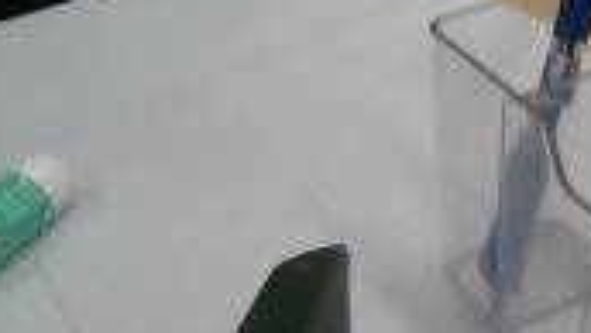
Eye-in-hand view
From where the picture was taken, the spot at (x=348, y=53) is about 16.8 inches away.
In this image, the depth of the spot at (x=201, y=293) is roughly 11.5 inches.
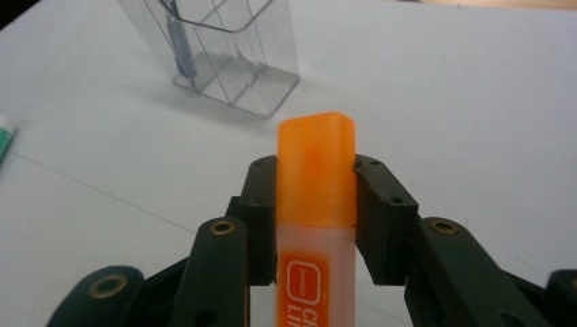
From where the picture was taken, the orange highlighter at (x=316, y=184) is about 3.6 inches away.
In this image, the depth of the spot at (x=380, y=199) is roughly 3.0 inches.
